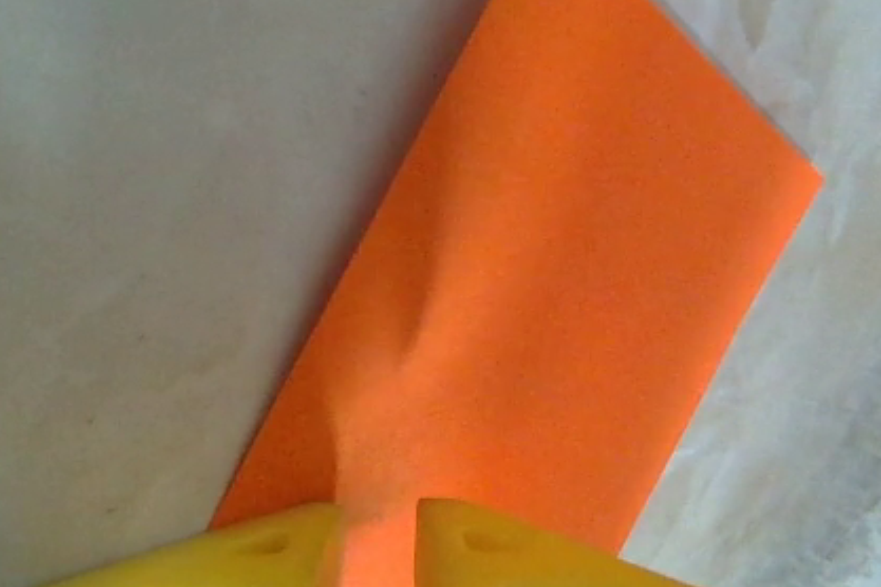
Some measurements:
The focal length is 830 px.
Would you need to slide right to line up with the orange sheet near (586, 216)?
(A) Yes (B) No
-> A
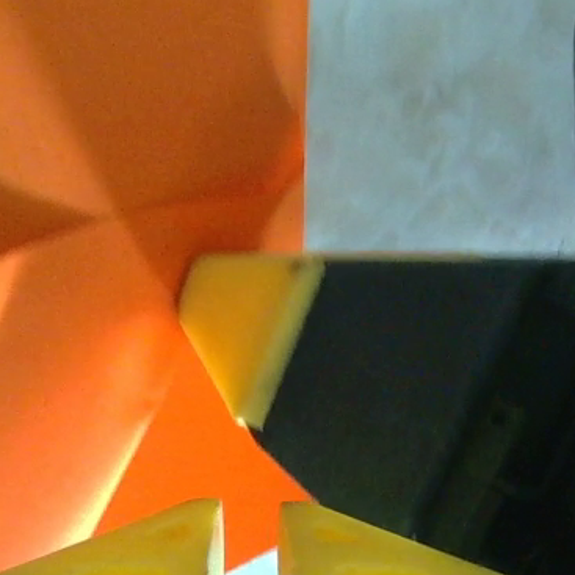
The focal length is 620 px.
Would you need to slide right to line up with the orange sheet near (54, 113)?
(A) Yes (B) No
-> B
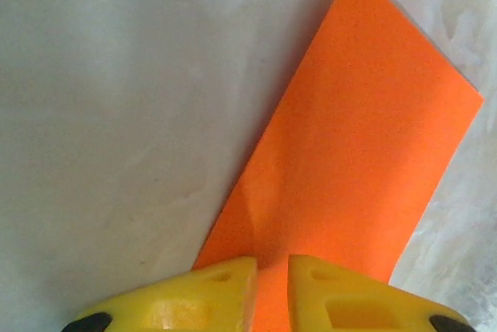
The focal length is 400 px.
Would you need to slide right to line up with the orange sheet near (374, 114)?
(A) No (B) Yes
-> B
